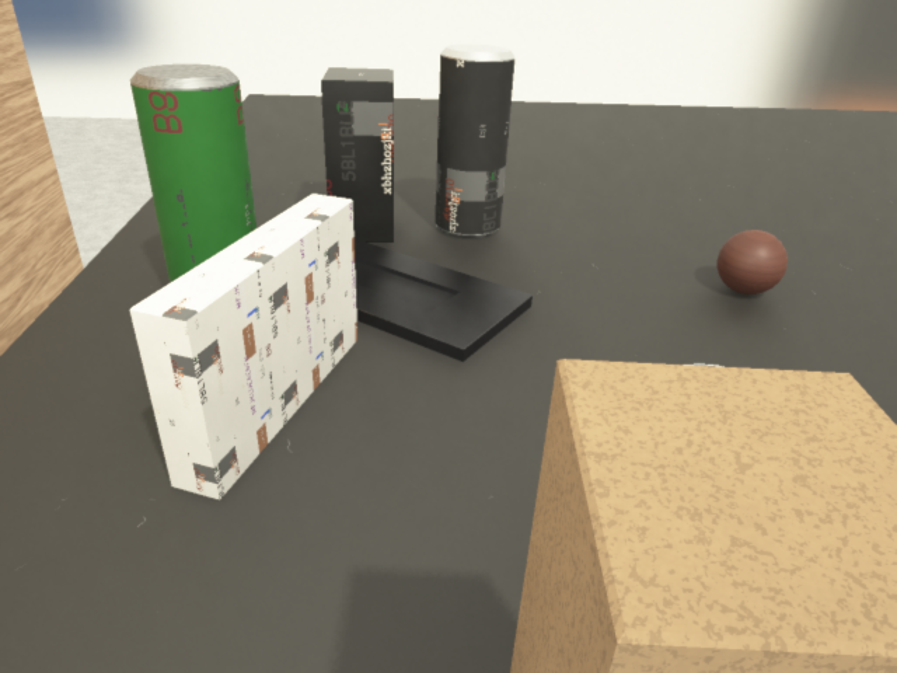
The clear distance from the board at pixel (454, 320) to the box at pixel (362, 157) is 0.5 centimeters.
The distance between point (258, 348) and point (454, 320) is 13.8 centimeters.
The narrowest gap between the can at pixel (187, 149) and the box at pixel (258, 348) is 5.0 centimeters.
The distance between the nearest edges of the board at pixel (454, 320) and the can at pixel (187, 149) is 0.6 centimeters.
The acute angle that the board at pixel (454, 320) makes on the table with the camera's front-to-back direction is 58 deg.
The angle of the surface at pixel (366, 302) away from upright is 89 deg.
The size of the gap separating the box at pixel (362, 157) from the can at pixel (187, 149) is 8.6 centimeters.
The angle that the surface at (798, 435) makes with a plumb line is 90 deg.
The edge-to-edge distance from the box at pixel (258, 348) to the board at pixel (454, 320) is 1.8 centimeters.
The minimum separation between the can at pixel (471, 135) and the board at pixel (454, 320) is 6.3 centimeters.
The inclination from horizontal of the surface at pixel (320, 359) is 90 deg.
